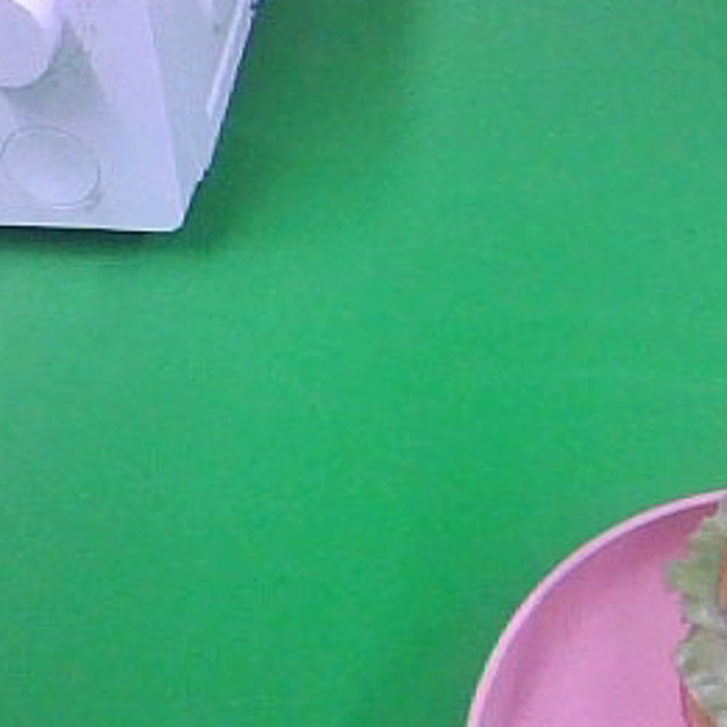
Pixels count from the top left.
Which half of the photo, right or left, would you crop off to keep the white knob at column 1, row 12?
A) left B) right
B)

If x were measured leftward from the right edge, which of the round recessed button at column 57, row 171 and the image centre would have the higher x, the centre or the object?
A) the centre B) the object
B)

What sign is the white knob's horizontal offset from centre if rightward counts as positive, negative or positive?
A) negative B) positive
A)

